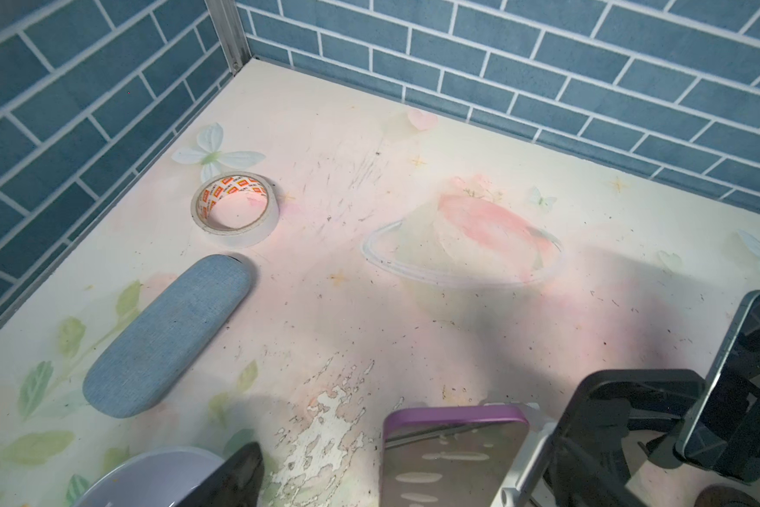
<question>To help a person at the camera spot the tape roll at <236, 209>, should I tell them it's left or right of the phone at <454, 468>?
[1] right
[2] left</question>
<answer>[2]</answer>
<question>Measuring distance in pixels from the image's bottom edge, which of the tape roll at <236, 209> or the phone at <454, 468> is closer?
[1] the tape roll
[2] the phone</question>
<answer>[2]</answer>
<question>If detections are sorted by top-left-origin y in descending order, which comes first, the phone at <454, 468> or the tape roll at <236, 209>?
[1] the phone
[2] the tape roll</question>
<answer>[1]</answer>
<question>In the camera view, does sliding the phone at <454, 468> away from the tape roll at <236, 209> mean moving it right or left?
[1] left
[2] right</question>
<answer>[2]</answer>
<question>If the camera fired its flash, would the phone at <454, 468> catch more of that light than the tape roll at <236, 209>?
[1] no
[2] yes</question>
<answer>[2]</answer>
